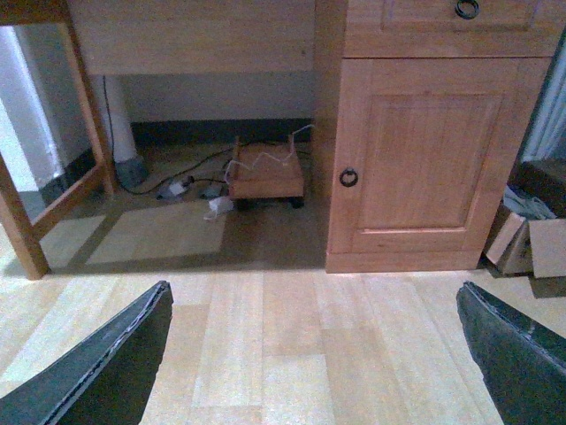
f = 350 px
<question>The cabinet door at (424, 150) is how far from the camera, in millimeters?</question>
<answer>roughly 764 mm</answer>
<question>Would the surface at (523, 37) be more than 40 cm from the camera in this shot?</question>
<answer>yes</answer>
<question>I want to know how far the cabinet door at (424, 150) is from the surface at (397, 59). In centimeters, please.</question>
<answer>roughly 20.3 cm</answer>
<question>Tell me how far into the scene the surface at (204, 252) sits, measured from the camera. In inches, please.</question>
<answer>roughly 40.9 in</answer>
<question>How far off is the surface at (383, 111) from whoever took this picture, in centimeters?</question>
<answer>roughly 72.1 cm</answer>
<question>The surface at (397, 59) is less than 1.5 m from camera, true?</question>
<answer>yes</answer>
